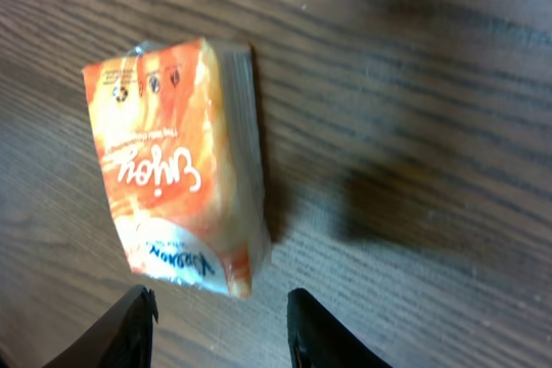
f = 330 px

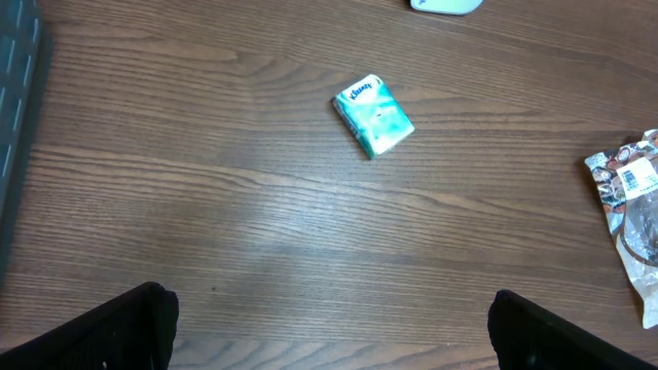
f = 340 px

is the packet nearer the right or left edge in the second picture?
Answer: Right.
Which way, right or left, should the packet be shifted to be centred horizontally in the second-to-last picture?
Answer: Right.
